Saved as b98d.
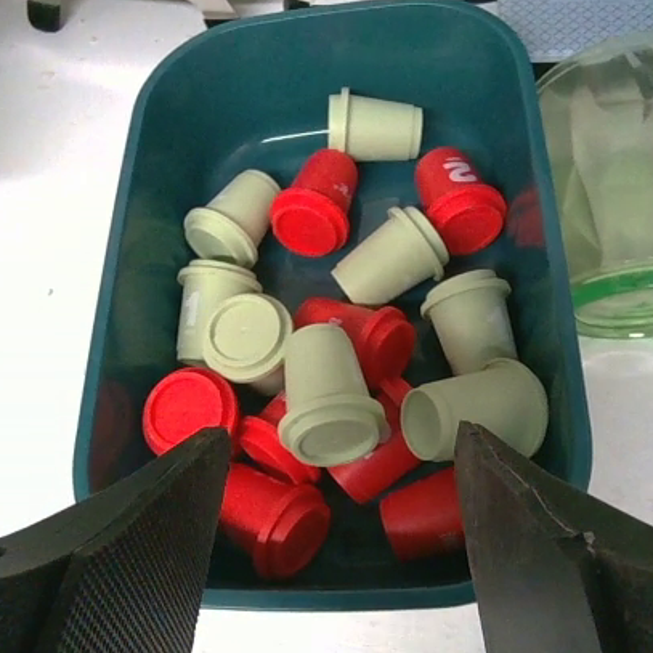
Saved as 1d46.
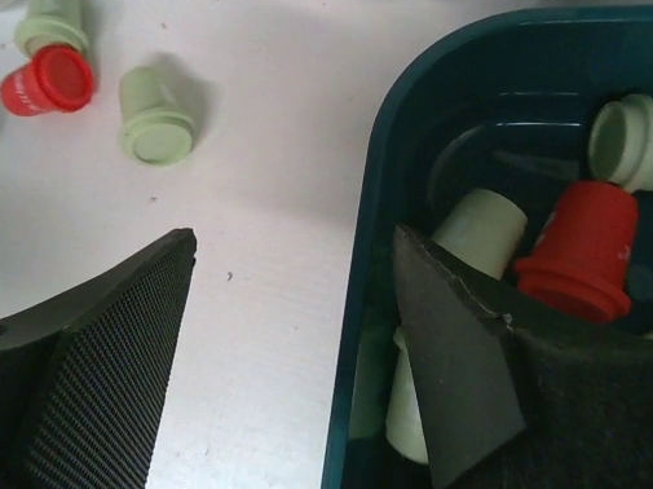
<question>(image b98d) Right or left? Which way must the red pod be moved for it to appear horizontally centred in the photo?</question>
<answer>left</answer>
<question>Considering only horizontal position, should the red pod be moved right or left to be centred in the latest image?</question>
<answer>right</answer>
